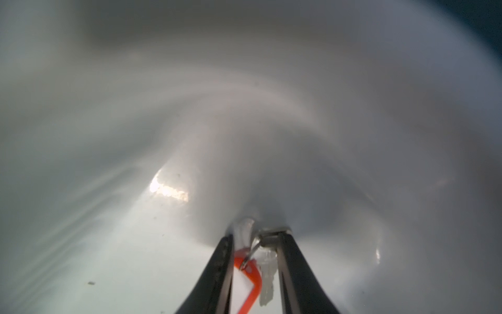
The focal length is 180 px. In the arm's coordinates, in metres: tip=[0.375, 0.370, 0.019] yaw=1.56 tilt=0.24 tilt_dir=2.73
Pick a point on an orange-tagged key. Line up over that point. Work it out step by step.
Orange-tagged key: at (251, 267)
Spot straight below the gripper: (250, 253)
Gap right in the image: about 0.000 m
Gap up in the image: about -0.006 m
Image right, in the arm's axes = (cos(yaw), sin(yaw)) = (cos(1.56), sin(1.56)) = (0.011, 1.000)
Image up, in the arm's axes = (-sin(yaw), cos(yaw)) = (-1.000, 0.011)
Move = gap right * image right + gap up * image up = 0.000 * (0.011, 1.000) + (-0.006) * (-1.000, 0.011) = (0.006, 0.000) m
Target = tip + move = (0.375, 0.370) + (0.006, 0.000) = (0.381, 0.370) m
Distance to move = sqrt(0.006^2 + 0.000^2) = 0.006 m
Lined up before the move (within 0.02 m)? 0.006 < 0.02, so yes
